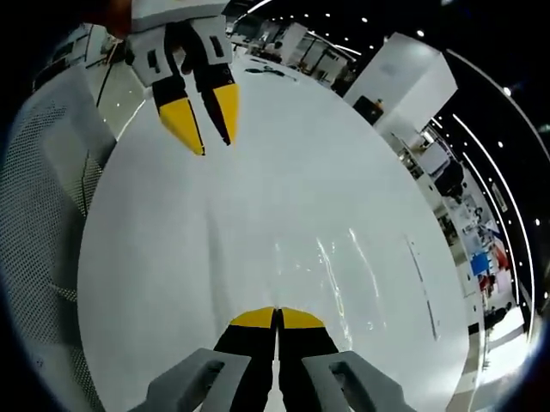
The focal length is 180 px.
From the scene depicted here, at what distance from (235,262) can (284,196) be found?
0.119m

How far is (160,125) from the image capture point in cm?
22.1

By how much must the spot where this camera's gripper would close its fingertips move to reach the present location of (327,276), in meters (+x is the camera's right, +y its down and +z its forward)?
(0.052, 0.014, 0.081)

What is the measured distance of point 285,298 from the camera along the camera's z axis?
0.173 metres

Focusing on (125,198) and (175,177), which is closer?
(125,198)

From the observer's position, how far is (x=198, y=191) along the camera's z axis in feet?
0.637

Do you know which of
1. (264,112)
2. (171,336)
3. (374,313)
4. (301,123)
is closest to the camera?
(171,336)

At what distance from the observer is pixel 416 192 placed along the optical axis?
2.165ft

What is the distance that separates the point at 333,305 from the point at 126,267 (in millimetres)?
222

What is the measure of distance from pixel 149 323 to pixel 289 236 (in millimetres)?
176

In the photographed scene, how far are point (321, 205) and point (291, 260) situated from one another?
4.45 inches

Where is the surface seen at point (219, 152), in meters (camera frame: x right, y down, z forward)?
(-0.081, -0.099, 0.241)

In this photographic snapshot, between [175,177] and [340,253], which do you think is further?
[340,253]

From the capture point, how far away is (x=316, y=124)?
0.465 m

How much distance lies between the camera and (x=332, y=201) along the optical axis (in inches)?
11.45

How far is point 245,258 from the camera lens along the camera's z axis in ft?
0.583

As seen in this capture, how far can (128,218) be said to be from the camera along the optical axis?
0.459ft

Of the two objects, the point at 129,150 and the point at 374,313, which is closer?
the point at 129,150

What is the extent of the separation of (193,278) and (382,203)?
0.423 meters

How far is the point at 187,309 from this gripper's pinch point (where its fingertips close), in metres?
0.089

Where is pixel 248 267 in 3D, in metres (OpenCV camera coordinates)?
(-0.027, 0.047, 0.175)

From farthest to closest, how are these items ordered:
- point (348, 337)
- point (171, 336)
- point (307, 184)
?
point (307, 184), point (348, 337), point (171, 336)

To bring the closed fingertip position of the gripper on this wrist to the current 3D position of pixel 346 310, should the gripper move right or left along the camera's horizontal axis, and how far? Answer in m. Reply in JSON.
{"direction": "right", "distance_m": 0.077}

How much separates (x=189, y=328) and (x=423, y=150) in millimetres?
2711

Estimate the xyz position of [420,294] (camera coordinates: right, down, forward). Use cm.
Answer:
(32.6, 16.8, 28.6)

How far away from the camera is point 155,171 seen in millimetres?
180

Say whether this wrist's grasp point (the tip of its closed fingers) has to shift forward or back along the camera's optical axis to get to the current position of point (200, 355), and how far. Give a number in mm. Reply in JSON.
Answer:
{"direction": "back", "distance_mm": 77}
